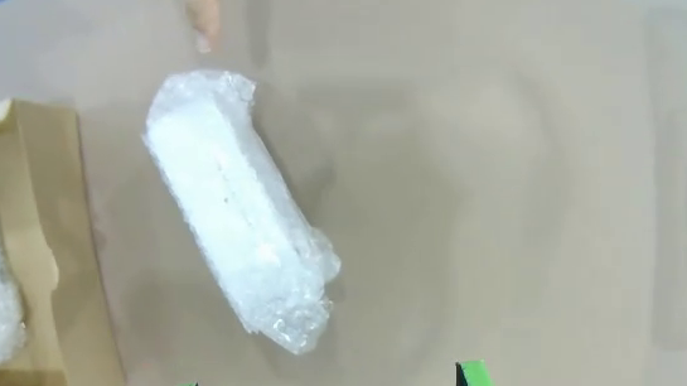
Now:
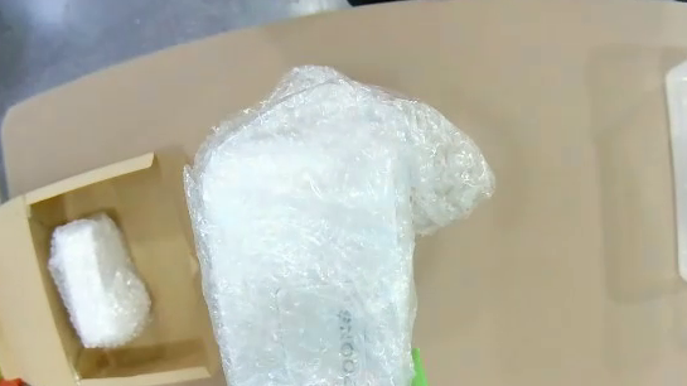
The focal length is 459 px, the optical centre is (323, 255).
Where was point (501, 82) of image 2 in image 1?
[531, 30]
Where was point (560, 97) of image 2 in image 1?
[609, 61]
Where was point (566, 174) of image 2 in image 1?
[614, 168]
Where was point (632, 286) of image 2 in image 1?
[681, 327]
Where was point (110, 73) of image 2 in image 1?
[4, 7]
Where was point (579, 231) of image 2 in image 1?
[625, 249]
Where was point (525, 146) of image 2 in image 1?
[561, 123]
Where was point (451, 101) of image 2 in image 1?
[461, 48]
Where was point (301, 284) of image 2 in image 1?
moved
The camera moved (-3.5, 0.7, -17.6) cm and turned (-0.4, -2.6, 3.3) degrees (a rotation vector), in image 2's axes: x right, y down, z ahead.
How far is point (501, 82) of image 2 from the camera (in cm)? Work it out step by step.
Match in image 1: (531, 30)
Lens distortion: too large to triangulate
Depth by eye ≈ 48.2 cm
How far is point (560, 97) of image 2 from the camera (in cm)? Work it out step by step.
Match in image 1: (609, 61)
Lens distortion: too large to triangulate
Depth by eye ≈ 48.0 cm
